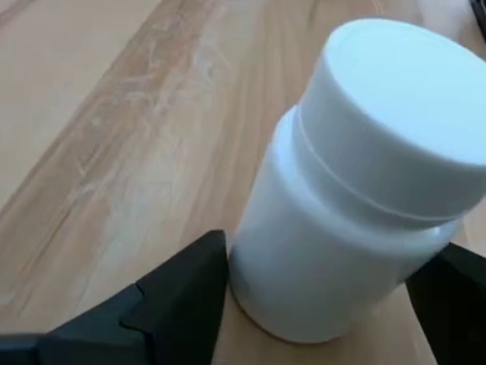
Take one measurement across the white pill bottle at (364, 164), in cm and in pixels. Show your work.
True span ≈ 7.6 cm
Endpoints: (240, 303), (468, 50)
Span in pixels = √((468 - 240)² + (303 - 50)²) = 341 px
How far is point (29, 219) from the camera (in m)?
0.10
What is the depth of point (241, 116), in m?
0.15
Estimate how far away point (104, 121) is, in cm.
13.1
